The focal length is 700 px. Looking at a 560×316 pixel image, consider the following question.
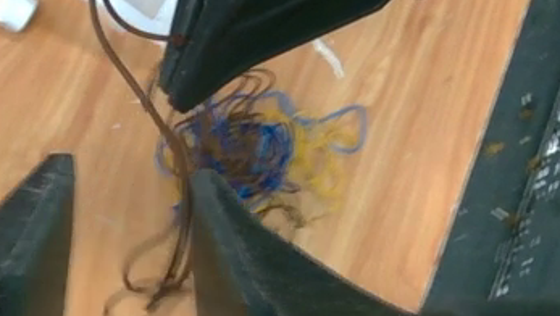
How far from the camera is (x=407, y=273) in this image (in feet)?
1.573

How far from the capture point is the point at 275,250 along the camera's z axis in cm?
10.2

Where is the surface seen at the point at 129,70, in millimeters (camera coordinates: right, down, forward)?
(-114, -66, 516)

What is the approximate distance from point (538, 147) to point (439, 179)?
0.214 feet

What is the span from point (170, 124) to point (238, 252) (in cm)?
41.3

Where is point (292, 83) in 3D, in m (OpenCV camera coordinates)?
(0.007, -0.054, 0.505)

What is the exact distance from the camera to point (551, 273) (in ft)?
1.555

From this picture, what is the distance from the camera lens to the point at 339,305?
0.268ft

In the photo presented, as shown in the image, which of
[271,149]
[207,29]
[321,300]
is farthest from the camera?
[271,149]

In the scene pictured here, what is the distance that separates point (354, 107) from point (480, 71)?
8.5cm

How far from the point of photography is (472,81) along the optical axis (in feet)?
1.632

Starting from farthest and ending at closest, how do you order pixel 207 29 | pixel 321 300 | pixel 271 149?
pixel 271 149, pixel 207 29, pixel 321 300

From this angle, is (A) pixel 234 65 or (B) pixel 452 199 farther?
(B) pixel 452 199

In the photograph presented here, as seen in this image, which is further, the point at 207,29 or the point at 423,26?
the point at 423,26

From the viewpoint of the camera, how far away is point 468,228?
48.8 cm

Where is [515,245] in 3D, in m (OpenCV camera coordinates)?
(0.142, 0.053, 0.480)

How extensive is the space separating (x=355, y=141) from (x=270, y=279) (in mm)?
411

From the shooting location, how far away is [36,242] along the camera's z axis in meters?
0.093

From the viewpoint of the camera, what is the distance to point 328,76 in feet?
1.655

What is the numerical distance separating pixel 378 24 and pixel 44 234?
0.437 metres

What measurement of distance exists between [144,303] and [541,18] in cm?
33.3

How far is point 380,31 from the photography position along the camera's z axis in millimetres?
508

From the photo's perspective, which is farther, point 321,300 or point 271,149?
point 271,149
